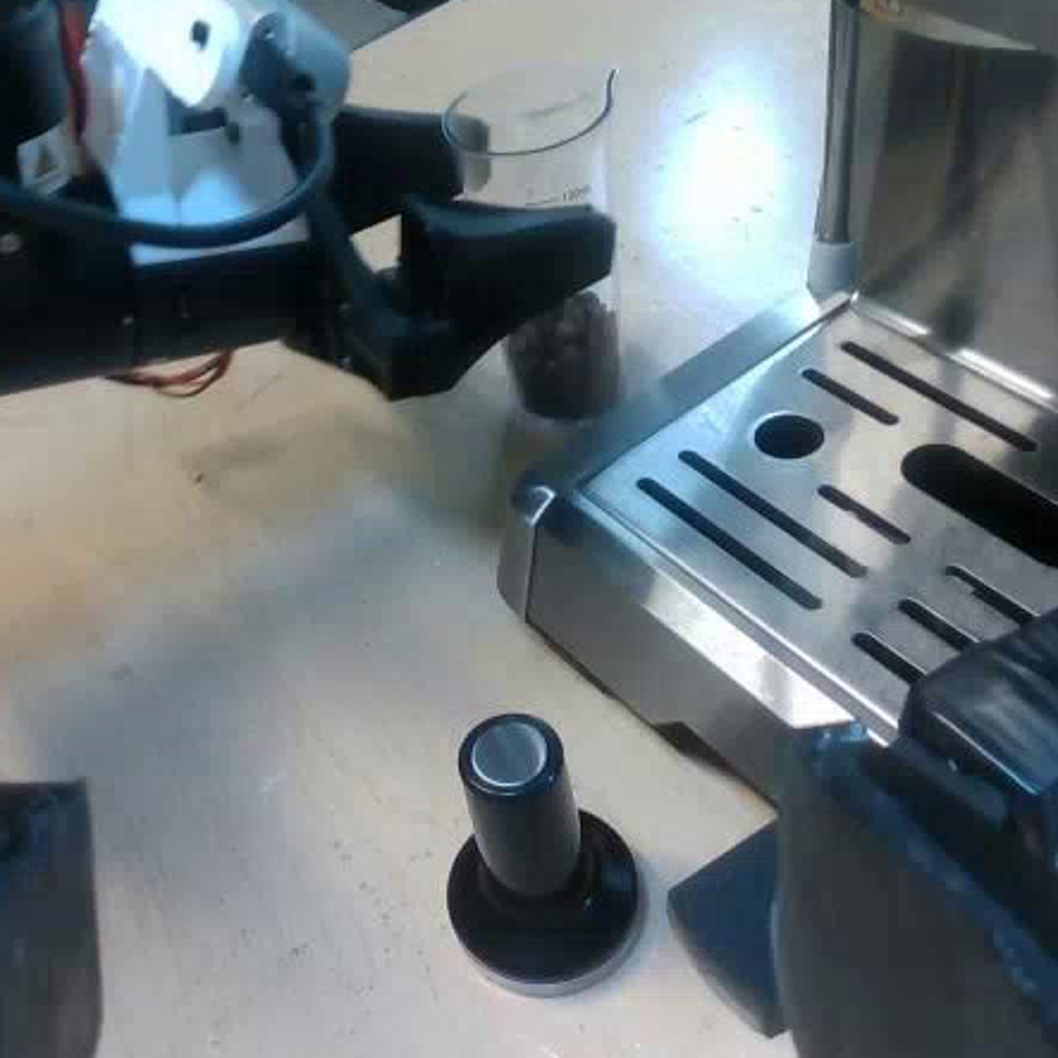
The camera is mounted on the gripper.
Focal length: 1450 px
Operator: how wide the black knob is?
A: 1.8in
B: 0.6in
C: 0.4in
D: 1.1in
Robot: A
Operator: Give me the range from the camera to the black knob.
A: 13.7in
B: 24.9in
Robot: A
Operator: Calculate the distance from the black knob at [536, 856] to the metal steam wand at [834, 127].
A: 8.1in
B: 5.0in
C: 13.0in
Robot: A
